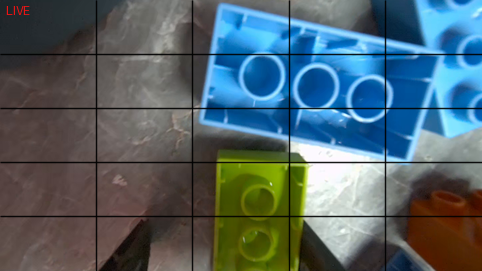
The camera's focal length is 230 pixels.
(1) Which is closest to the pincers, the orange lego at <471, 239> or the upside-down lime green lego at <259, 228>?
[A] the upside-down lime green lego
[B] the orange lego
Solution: [A] the upside-down lime green lego
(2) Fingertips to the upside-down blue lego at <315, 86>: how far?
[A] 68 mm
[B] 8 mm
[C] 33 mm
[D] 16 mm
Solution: [A] 68 mm
